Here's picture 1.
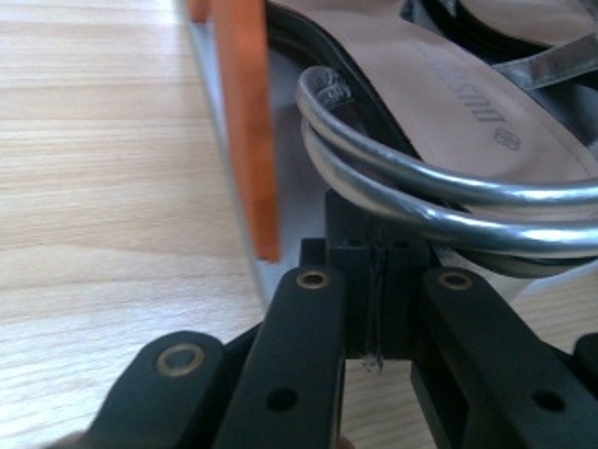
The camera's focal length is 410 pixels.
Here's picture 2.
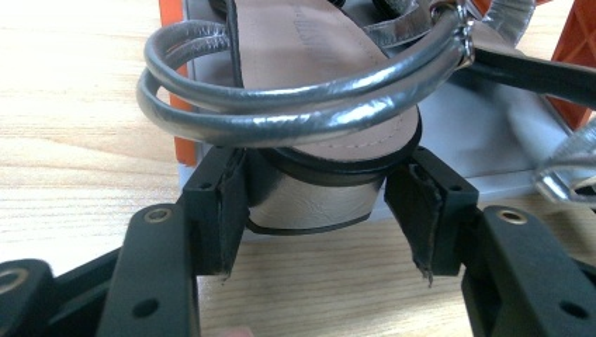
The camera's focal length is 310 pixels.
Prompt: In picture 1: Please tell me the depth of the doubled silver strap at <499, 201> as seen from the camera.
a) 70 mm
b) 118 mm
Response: a)

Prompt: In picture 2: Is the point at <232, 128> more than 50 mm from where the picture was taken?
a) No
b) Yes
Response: b)

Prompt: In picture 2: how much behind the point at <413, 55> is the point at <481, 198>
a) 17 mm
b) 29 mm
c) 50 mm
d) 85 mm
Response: d)

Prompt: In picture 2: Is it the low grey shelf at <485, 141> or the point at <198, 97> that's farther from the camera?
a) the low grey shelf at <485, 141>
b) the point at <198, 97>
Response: a)

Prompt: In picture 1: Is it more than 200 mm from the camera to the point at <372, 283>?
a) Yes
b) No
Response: b)

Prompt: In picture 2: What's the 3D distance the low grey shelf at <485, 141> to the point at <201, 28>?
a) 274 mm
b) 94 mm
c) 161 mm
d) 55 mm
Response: c)

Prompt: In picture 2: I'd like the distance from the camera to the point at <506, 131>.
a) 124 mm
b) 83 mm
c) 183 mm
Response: c)

